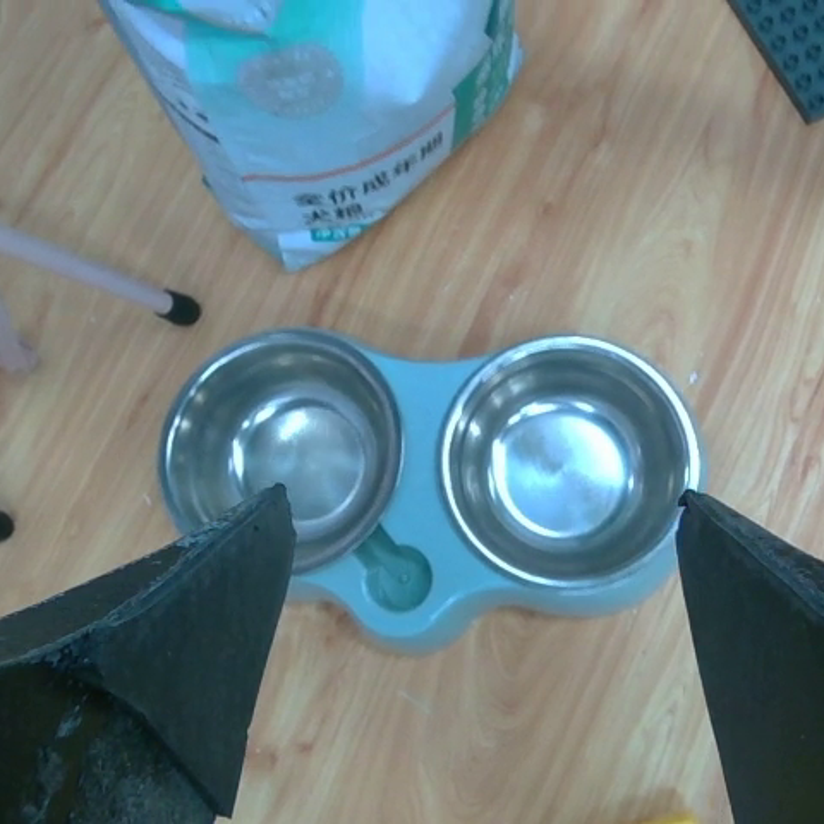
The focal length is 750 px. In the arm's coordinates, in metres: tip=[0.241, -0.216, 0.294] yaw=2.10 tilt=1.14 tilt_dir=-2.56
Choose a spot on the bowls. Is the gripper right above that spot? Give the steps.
Bowls: pixel (574, 455)
Spot straight below the gripper: (534, 566)
Offset right in the picture ≈ 0.021 m
Offset up in the picture ≈ 0.064 m
Picture right, in the arm's axes = (cos(yaw), sin(yaw)) = (cos(2.10), sin(2.10)) = (-0.505, 0.863)
Picture up, in the arm's axes = (-sin(yaw), cos(yaw)) = (-0.863, -0.505)
Move = offset right × picture right + offset up × picture up = 0.021 × (-0.505, 0.863) + 0.064 × (-0.863, -0.505) = (-0.066, -0.014) m
Goal = tip + move = (0.241, -0.216) + (-0.066, -0.014) = (0.175, -0.230) m
Distance to move = √((-0.066)² + (-0.014)²) = 0.067 m
Lined up (within 0.02 m)? 0.067 ≥ 0.02, so no
